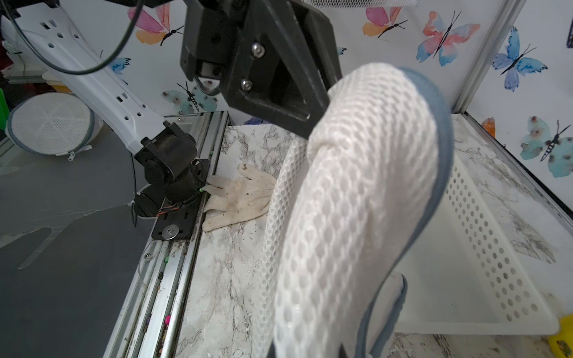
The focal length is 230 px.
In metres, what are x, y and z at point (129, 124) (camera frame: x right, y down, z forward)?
(-0.232, -0.076, 0.359)

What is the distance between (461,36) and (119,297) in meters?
0.930

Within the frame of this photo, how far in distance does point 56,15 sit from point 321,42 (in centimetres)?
37.9

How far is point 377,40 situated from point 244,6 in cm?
61.7

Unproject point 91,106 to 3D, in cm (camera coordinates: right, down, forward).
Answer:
(-27.7, -9.6, 34.7)

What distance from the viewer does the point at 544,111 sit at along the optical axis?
490 mm

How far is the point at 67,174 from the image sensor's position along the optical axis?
0.575m

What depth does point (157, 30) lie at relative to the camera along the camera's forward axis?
1.903 feet

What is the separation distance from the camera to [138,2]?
0.185 metres

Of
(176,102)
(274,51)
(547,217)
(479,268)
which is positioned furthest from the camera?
(176,102)

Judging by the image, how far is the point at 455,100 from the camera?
0.711 metres

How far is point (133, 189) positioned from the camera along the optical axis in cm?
53.2

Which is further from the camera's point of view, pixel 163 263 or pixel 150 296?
pixel 163 263

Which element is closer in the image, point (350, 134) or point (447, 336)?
point (350, 134)

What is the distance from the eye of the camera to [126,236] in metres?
0.457

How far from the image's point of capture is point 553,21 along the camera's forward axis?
0.461 metres

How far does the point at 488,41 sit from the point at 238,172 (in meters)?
0.729

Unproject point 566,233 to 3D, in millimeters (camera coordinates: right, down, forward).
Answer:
(538, 98, 410)

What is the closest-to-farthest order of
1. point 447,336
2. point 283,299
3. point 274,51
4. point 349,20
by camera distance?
point 283,299, point 274,51, point 447,336, point 349,20

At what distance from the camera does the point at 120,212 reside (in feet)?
1.625

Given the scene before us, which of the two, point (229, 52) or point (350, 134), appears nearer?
point (350, 134)

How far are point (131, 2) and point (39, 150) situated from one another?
612mm

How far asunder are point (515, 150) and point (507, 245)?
0.394 metres
